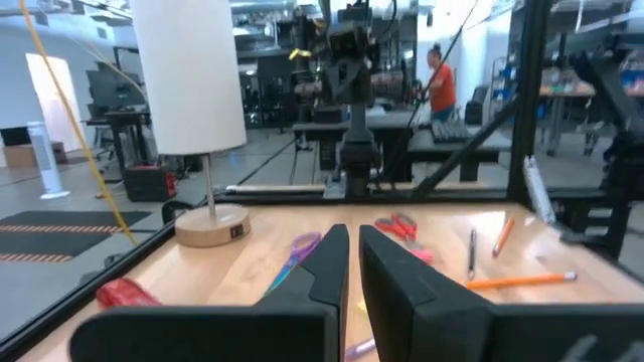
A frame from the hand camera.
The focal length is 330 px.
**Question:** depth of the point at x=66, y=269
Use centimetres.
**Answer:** That's 223.0 centimetres.

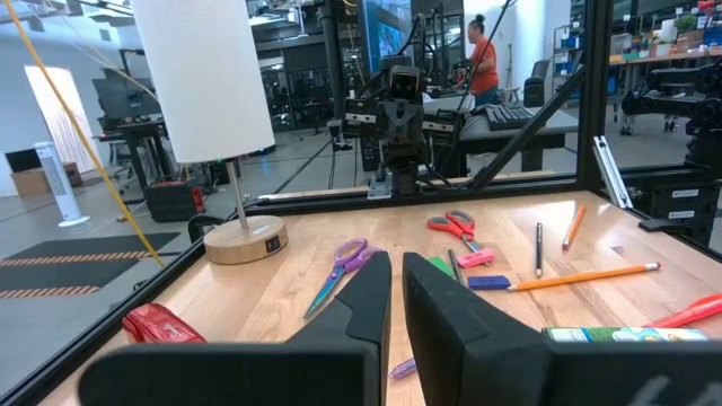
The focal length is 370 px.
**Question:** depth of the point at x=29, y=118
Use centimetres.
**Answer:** That's 487.6 centimetres.

